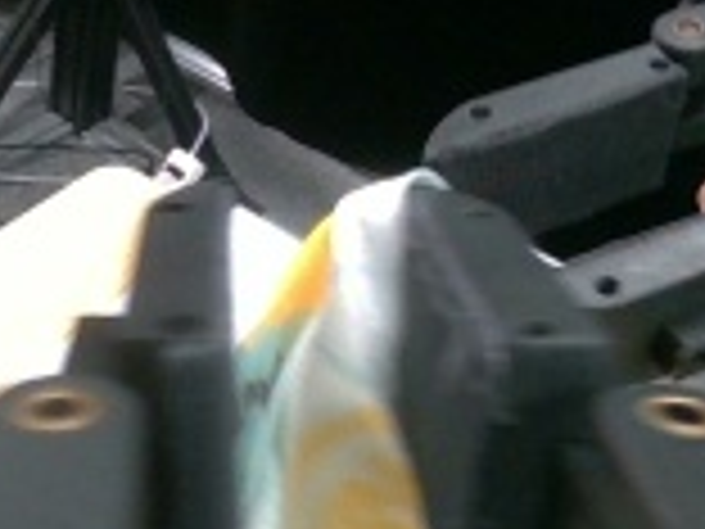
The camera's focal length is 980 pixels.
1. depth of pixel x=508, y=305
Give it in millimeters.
90 mm.
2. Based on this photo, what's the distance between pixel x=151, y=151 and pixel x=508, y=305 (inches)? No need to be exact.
63 in.
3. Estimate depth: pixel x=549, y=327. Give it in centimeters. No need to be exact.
9 cm.
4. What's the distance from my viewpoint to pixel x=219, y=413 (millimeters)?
85 mm.
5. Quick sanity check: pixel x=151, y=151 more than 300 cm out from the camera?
No.
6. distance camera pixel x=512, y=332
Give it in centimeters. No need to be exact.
8 cm.
